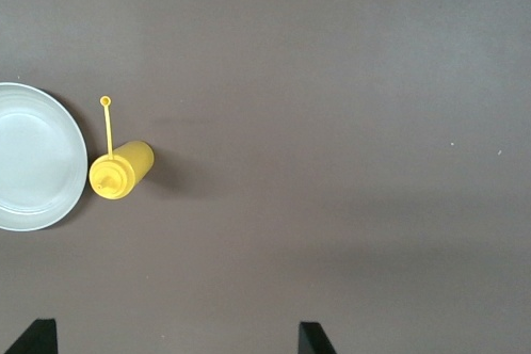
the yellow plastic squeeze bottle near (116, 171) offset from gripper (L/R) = 3.1 inches to the left
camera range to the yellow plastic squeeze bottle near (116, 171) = 16.2 inches
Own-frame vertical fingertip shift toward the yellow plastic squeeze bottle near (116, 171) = up
